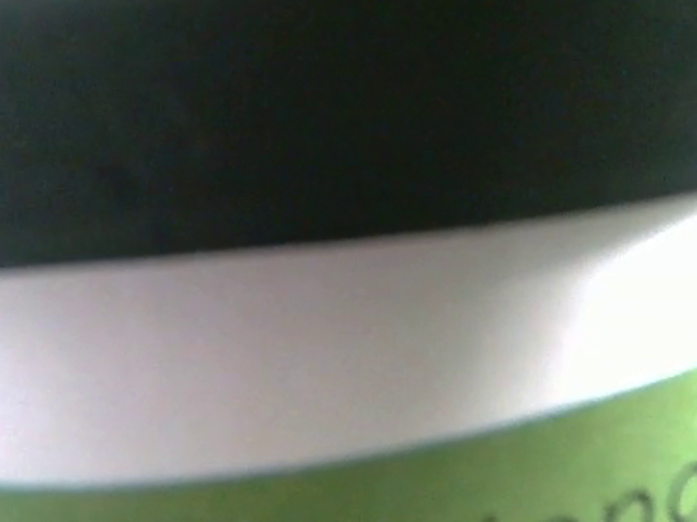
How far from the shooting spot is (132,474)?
0.047m

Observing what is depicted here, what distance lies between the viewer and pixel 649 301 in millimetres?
49

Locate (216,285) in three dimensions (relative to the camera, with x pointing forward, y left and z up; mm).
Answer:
(44, 8, -1)

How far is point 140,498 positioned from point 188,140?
0.077ft

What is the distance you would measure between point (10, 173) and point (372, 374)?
0.025 meters

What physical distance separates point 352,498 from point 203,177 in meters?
0.023

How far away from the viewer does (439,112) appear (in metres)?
0.042

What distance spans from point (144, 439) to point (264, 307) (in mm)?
12

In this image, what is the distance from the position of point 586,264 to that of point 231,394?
0.024m

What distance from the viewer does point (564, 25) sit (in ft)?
0.137

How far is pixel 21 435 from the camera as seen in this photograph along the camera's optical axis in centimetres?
4.7

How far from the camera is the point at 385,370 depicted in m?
0.047

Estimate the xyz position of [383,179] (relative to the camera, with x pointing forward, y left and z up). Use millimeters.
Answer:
(43, -2, 5)

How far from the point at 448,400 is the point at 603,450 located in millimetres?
12

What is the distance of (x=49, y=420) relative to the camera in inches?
1.84

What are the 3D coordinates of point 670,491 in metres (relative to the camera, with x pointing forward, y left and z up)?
(0.053, -0.023, -0.016)

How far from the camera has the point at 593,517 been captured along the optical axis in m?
0.051

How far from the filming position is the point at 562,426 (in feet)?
0.160
